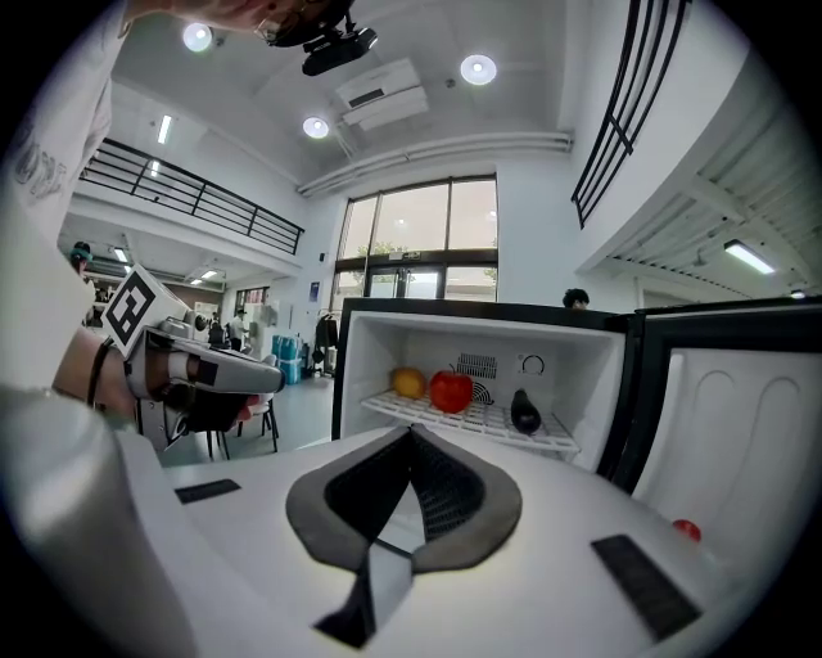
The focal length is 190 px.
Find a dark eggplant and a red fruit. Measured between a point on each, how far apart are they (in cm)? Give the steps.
Dark eggplant: at (527, 419), depth ≈ 23.7 cm
Red fruit: at (452, 390), depth ≈ 30.7 cm
Offset in the image plane ≈ 10.1 cm
Depth offset = 30.7 - 23.7 = 7.0 cm
Straight-line distance = sqrt(offset in the image plane^2 + depth offset^2) = sqrt(10.1^2 + 7.0^2) = 12.3 cm
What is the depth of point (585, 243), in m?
1.863
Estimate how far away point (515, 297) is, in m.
2.467
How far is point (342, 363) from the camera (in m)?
0.311
